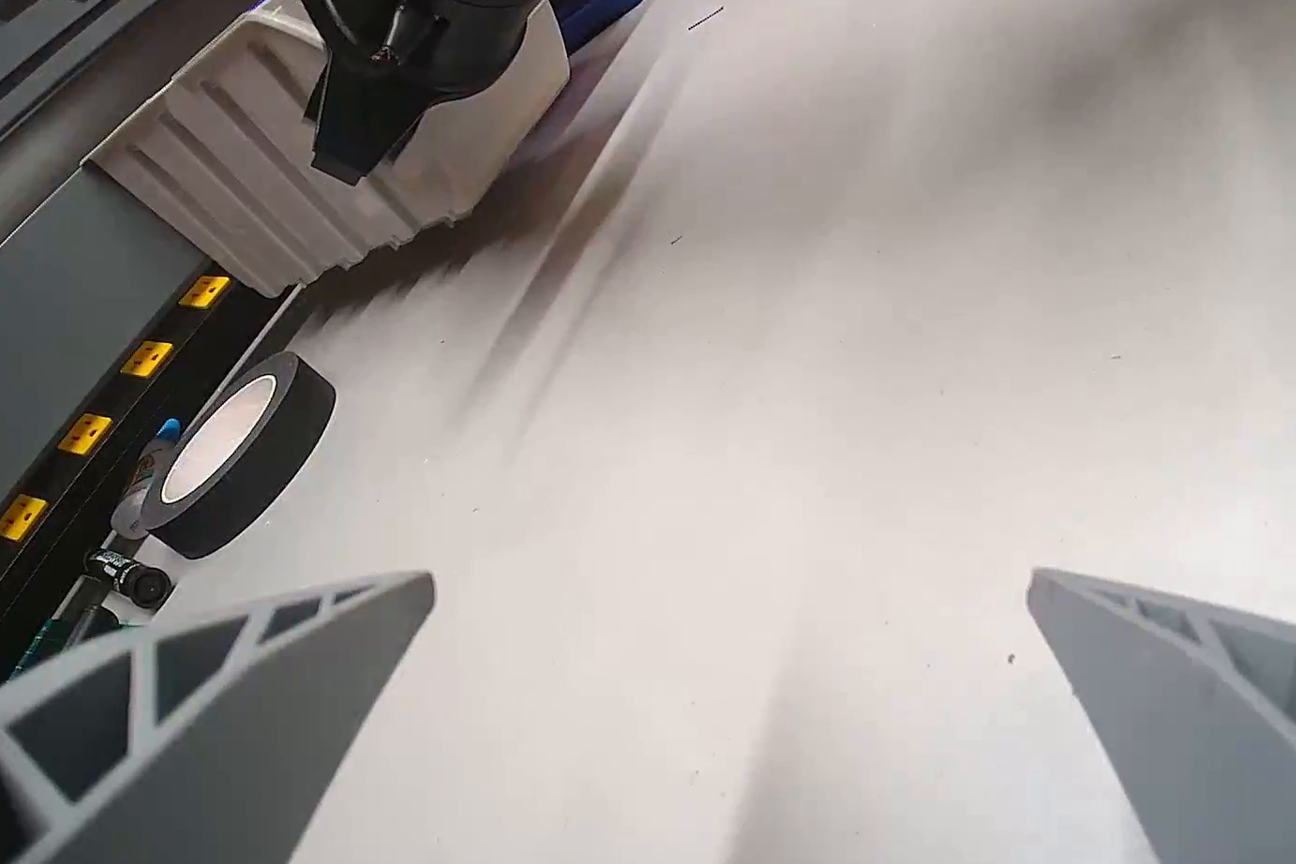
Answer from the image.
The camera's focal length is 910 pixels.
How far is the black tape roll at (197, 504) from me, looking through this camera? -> 38.9 cm
